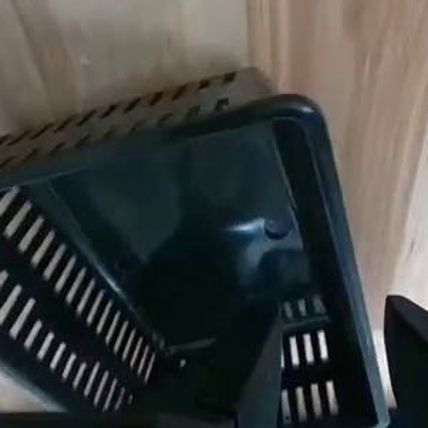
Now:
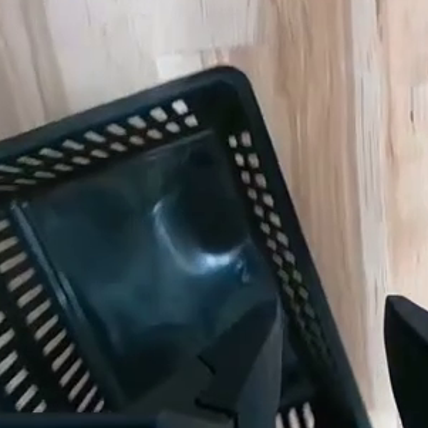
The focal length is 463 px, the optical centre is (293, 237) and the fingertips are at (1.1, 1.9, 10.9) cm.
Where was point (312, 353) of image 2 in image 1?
[331, 283]
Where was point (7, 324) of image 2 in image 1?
[13, 281]
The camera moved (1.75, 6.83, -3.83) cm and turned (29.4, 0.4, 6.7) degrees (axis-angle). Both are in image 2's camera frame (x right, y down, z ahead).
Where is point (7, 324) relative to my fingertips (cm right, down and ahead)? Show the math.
In image 1: (13, 281)
Lens distortion: small
With the camera's turn undone = (13, 281) rotated by (-29.4, -0.4, -6.7) degrees = (-34, 605)
Disparity in y = 605 - 324 = 281 px
Pixels from centre = 605 - 237 = 368 px
Depth = (focal length × move down - pixels from centre × move ahead) / disparity = (463 × 6.83 - 368 × (-3.83)) / 281 = (3162.29 - (-1409.44)) / 281 = 4571.73 / 281 = 16.3 cm
Right of the camera = (x - centre x) × depth / focal length = (7 - 293) × 16.3 / 463 = -10.1 cm
Down from the camera = (y - centre y) × depth / focal length = (324 - 237) × 16.3 / 463 = 3.1 cm
Offset = (right, down, depth) - fingertips = (-10.1, 3.1, 16.3) - (1.1, 1.9, 10.9) = (-11.2, 1.2, 5.4) cm
If I closed now, would that point be between the fingertips? no
